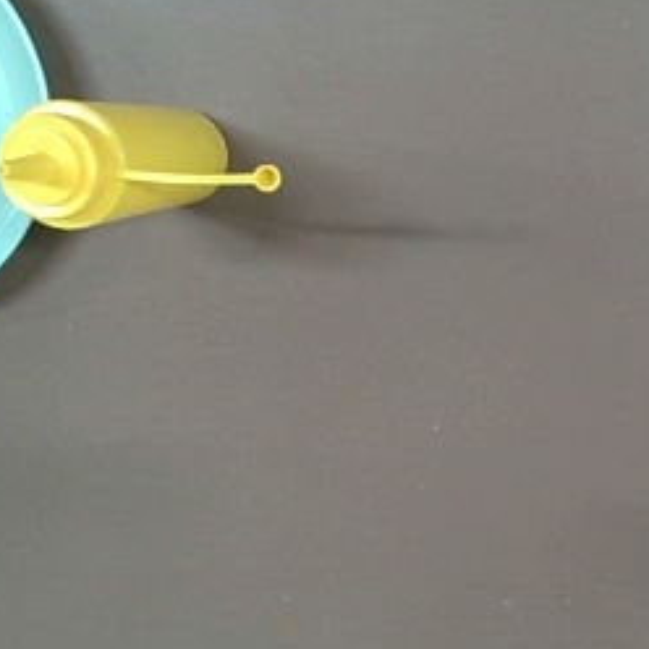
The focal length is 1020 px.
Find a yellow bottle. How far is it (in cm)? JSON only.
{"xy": [79, 163], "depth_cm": 36.6}
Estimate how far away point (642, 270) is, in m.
0.51
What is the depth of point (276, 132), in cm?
50.7
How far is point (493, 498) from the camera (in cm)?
53.9
